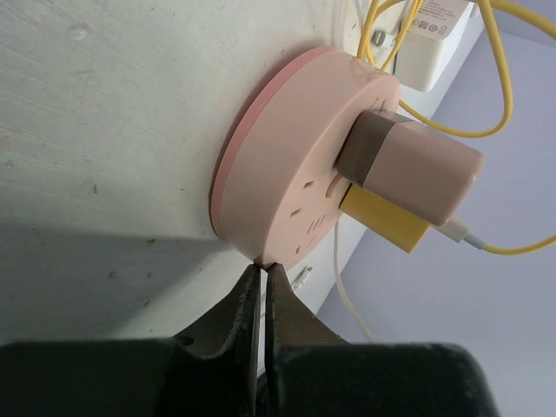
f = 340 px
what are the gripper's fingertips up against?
they look to be at the lower edge of the round pink power strip, maybe touching it.

Between the white charger @ [439, 39] and point [252, 51], which is at greater depth?
The white charger @ [439, 39].

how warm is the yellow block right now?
can't tell from a photo

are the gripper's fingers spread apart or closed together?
they're closed, with the tips together.

